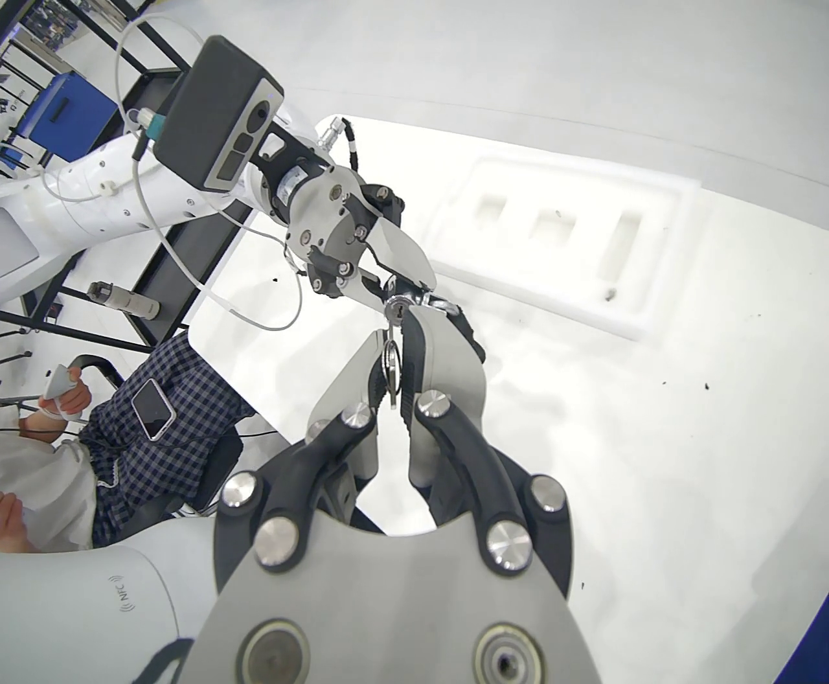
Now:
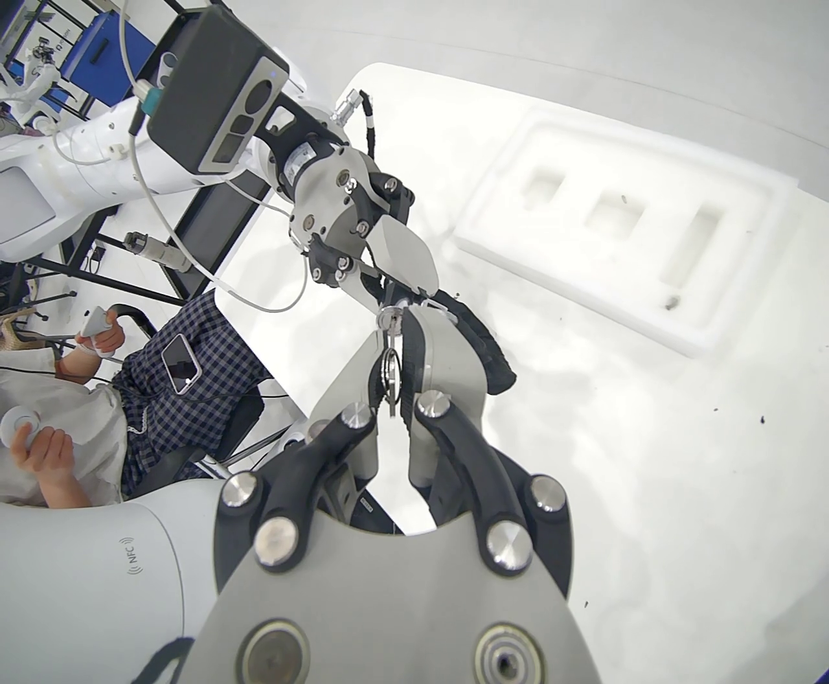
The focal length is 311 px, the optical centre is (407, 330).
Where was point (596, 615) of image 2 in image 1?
[592, 595]
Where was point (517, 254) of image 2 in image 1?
[474, 268]
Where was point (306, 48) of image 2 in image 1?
hidden
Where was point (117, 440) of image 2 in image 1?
[85, 497]
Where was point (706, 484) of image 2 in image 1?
[668, 452]
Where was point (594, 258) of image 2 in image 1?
[541, 265]
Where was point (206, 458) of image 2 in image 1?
[184, 508]
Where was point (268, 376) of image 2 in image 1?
[247, 413]
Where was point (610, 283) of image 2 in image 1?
[556, 284]
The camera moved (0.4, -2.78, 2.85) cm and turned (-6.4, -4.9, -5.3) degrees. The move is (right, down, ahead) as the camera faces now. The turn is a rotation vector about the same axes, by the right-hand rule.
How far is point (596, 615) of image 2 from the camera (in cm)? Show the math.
Same point in image 1: (592, 595)
Lens distortion: too large to triangulate
Depth ≈ 29.8 cm
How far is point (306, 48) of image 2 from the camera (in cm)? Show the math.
Same point in image 1: hidden, so can't triangulate
Depth ≈ 168.2 cm
